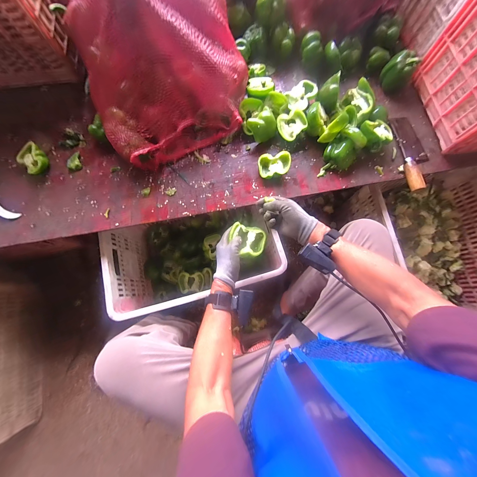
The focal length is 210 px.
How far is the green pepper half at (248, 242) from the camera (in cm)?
49.3
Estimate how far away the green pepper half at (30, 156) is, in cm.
56.0
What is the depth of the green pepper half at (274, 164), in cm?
55.3
